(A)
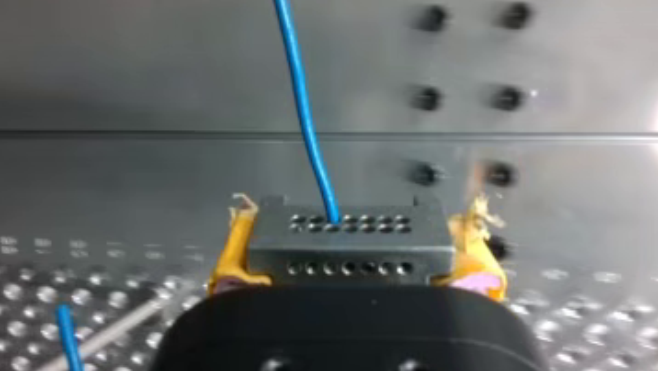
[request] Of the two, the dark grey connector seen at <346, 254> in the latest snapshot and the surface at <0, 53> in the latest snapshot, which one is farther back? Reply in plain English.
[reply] The surface at <0, 53> in the latest snapshot is deeper.
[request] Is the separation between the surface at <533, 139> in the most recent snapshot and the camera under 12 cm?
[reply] no
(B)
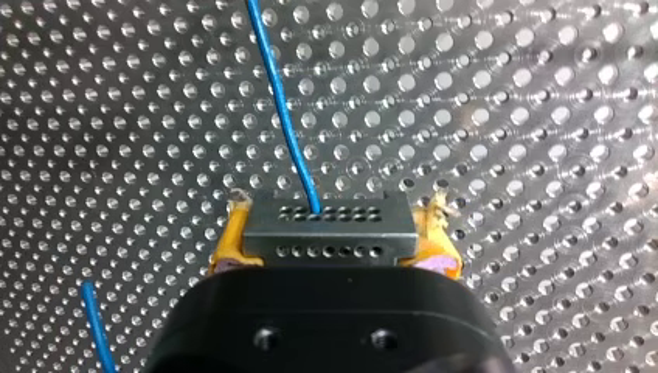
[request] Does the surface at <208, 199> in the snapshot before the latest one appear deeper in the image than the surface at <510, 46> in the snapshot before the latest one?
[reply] yes
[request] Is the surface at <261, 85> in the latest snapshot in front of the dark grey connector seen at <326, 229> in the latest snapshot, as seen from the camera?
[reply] no
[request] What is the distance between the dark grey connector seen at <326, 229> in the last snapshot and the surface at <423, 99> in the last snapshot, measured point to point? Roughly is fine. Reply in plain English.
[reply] I get 17 cm.
